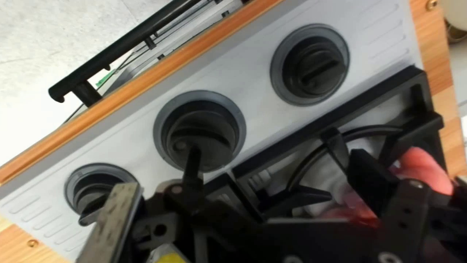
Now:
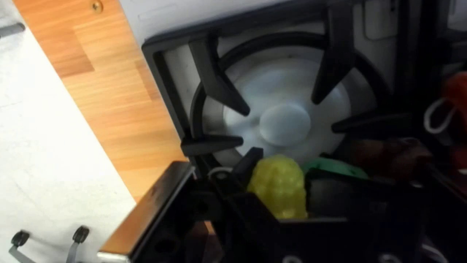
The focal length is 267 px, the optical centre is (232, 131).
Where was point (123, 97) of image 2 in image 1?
out of view
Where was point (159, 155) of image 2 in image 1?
out of view
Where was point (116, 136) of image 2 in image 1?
out of view
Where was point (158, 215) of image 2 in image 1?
on the gripper
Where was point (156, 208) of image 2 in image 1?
on the gripper
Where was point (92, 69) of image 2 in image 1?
out of view
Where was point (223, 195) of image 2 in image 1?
on the gripper
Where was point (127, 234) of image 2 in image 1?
on the gripper
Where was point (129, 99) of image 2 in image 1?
out of view
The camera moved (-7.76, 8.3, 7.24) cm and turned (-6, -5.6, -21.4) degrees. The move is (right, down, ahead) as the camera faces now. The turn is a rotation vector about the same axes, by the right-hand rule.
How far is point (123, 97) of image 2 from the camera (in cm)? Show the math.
Same point in image 1: out of view, so can't triangulate
Depth by eye ≈ 19.8 cm
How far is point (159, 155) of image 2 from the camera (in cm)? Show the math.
Same point in image 1: out of view, so can't triangulate
Depth by eye ≈ 22.7 cm
